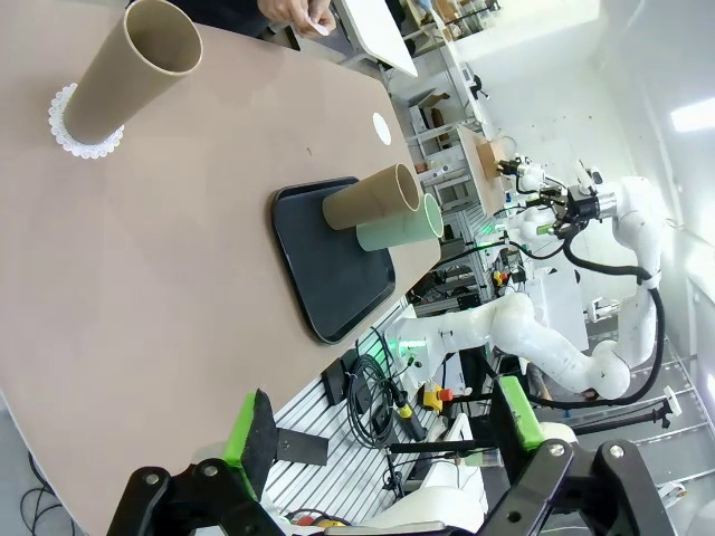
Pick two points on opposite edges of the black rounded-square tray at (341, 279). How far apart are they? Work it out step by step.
Real span ~ 26.2 cm
Edges: (309, 184), (359, 320)
Span in the image = sqrt((359 - 309)**2 + (320 - 184)**2) = 145 px
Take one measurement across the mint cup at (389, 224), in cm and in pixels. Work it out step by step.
Real span ~ 16.9 cm
Edges: (357, 231), (440, 214)
Span in the image = sqrt((440 - 357)**2 + (231 - 214)**2) = 85 px
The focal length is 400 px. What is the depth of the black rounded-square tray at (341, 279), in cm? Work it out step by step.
Depth = focal length * real span / span in the image = 400 * 26.2 / 145 = 72.3 cm
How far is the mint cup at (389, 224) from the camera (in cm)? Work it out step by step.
Depth = focal length * real span / span in the image = 400 * 16.9 / 85 = 79.5 cm
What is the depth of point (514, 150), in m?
4.662
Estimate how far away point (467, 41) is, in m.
3.555
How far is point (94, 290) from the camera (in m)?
0.343
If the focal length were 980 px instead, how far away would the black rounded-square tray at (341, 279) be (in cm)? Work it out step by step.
Depth = focal length * real span / span in the image = 980 * 26.2 / 145 = 177.1 cm
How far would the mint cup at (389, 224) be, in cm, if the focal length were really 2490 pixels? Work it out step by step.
Depth = focal length * real span / span in the image = 2490 * 16.9 / 85 = 495.1 cm
